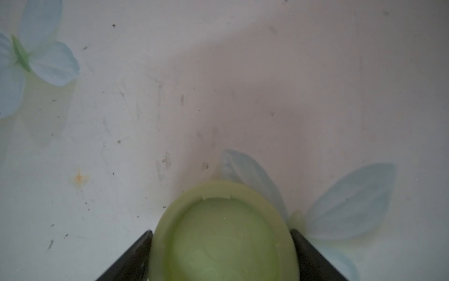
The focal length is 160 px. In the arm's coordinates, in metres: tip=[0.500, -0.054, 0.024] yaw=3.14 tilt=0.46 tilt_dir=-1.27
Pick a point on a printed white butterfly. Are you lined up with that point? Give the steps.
Printed white butterfly: at (61, 72)
Spot straight below the gripper: (221, 236)
Offset right in the image: about -0.130 m
Offset up in the image: about 0.105 m
Image right, in the arm's axes = (cos(yaw), sin(yaw)) = (cos(3.14), sin(3.14)) = (-1.000, 0.002)
Image up, in the arm's axes = (-sin(yaw), cos(yaw)) = (-0.002, -1.000)
Move = offset right * image right + offset up * image up = -0.130 * (-1.000, 0.002) + 0.105 * (-0.002, -1.000) = (0.130, -0.105) m
Goal = tip + move = (0.500, -0.054) + (0.130, -0.105) = (0.630, -0.159) m
Distance to move = sqrt(0.130^2 + (-0.105)^2) = 0.167 m
Lined up (within 0.02 m)? 0.167 >= 0.02, so no
